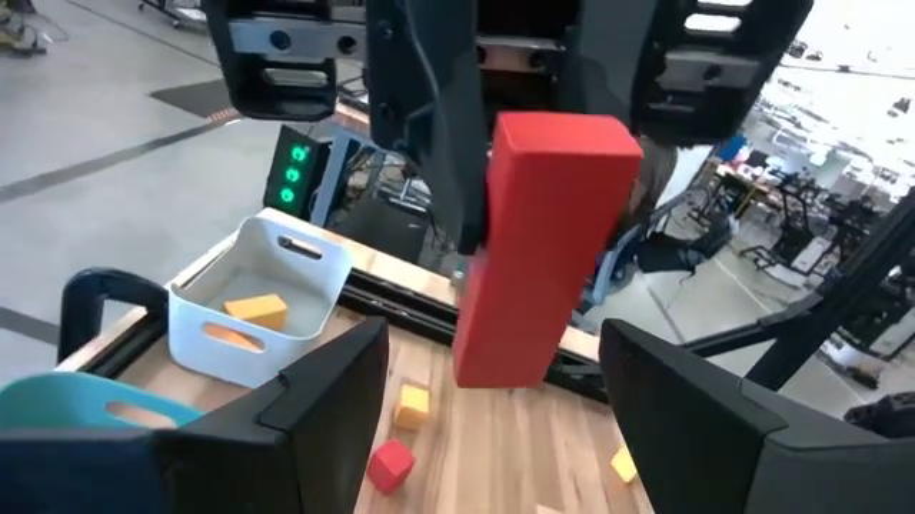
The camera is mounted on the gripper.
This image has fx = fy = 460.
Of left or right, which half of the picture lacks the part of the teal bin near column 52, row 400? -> right
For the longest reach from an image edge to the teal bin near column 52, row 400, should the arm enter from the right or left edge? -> right
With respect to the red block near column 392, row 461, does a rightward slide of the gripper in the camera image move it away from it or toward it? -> away from it
